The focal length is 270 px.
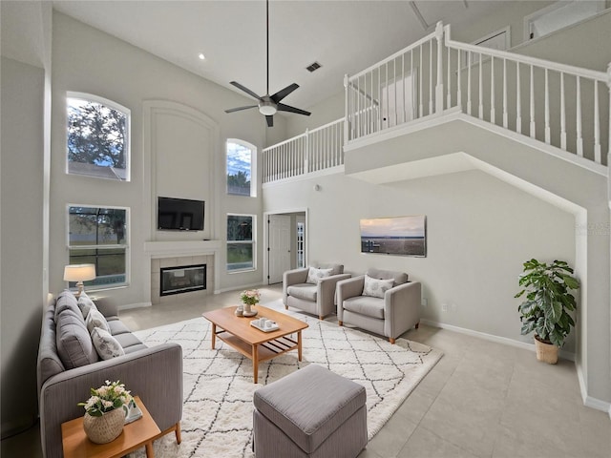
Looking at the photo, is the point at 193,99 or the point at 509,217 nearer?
the point at 509,217

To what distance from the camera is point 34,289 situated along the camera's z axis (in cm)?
217

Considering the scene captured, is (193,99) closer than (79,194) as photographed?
No

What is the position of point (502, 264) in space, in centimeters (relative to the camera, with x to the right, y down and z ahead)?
(267, 48, 360)

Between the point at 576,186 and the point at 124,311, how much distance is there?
658 cm

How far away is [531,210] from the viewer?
340 centimetres

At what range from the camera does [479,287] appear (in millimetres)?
3791

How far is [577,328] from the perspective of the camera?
299 cm

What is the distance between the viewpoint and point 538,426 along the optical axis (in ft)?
6.73

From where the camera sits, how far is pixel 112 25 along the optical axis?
15.5ft

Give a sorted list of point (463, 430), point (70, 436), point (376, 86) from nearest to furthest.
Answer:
point (70, 436), point (463, 430), point (376, 86)

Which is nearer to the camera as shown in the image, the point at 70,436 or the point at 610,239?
the point at 70,436

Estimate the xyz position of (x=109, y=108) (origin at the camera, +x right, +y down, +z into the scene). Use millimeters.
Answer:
(-3756, -2312, 5094)

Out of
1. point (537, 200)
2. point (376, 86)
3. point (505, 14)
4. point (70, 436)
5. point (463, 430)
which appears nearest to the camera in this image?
point (70, 436)

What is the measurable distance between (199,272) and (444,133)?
18.1 feet

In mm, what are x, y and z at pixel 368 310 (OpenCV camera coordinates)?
(888, 1142, 3723)

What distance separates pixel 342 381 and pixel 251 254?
5684 mm

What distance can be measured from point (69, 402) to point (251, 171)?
255 inches

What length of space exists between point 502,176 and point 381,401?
2.79m

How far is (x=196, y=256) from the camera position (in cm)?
607

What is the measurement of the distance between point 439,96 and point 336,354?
332 centimetres

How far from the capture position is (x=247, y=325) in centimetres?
315

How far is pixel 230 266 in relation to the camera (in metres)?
6.78
